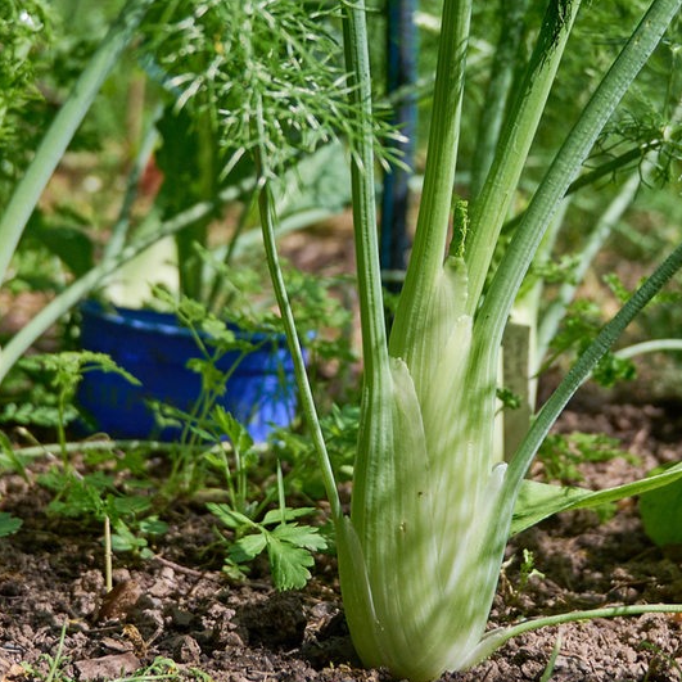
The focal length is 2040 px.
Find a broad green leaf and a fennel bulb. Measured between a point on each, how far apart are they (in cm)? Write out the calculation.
Broad green leaf: at (588, 498), depth: about 65.4 cm
Fennel bulb: at (427, 500), depth: about 62.2 cm
Difference in the image plane: about 5.3 cm
Depth difference = 65.4 - 62.2 = 3.2 cm
Distance = sqrt(difference in the image plane^2 + depth difference^2) = sqrt(5.3^2 + 3.2^2) = 6.2 cm
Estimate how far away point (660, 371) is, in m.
0.955
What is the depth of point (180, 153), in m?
0.867
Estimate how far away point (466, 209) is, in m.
0.646
